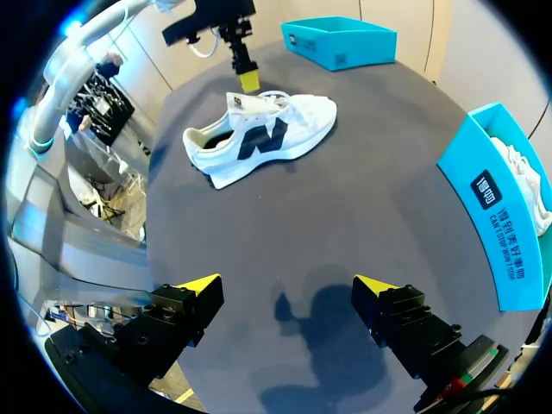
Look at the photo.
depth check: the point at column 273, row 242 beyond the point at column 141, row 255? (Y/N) N
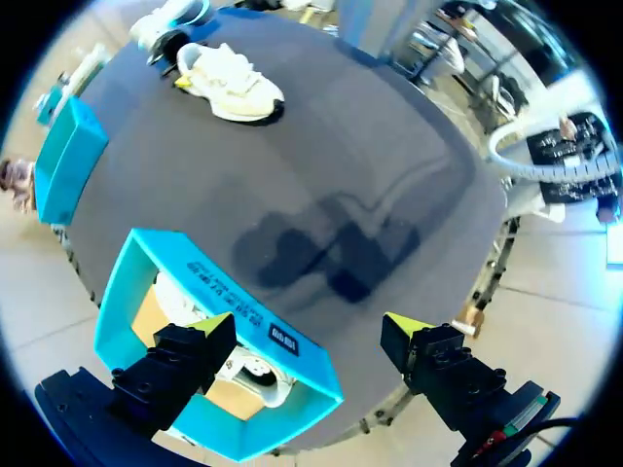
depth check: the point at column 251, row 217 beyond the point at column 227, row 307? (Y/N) Y
